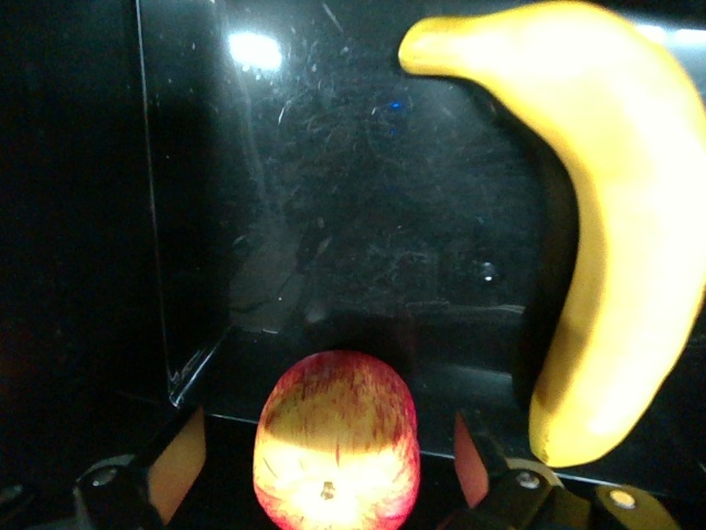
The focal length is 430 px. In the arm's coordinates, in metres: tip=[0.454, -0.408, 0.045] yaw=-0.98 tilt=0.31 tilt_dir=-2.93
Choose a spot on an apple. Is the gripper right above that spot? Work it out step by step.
Apple: at (337, 446)
Going straight down, the gripper lands at: (329, 431)
Offset right in the image ≈ 0.005 m
Offset up in the image ≈ 0.006 m, after correcting for the viewing angle (in raw pixels, the point is below the landing spot)
Image right, in the arm's axes = (cos(yaw), sin(yaw)) = (cos(-0.98), sin(-0.98)) = (0.557, -0.830)
Image up, in the arm's axes = (-sin(yaw), cos(yaw)) = (0.830, 0.557)
Move = offset right × image right + offset up × image up = 0.005 × (0.557, -0.830) + 0.006 × (0.830, 0.557) = (0.008, -0.001) m
New position = tip + move = (0.454, -0.408) + (0.008, -0.001) = (0.462, -0.409) m
Distance to move = √(0.008² + (-0.001)²) = 0.008 m
Lined up (within 0.02 m)? 0.008 < 0.02, so yes
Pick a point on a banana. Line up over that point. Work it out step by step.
Banana: at (607, 96)
Going straight down, the gripper lands at: (329, 431)
Offset right in the image ≈ 0.084 m
Offset up in the image ≈ 0.118 m
Image right, in the arm's axes = (cos(yaw), sin(yaw)) = (cos(-0.98), sin(-0.98)) = (0.557, -0.830)
Image up, in the arm's axes = (-sin(yaw), cos(yaw)) = (0.830, 0.557)
Move = offset right × image right + offset up × image up = 0.084 × (0.557, -0.830) + 0.118 × (0.830, 0.557) = (0.145, -0.004) m
New position = tip + move = (0.454, -0.408) + (0.145, -0.004) = (0.599, -0.412) m
Distance to move = √(0.145² + (-0.004)²) = 0.145 m
Lined up to begin with (within 0.02 m)? 0.145 ≥ 0.02, so no
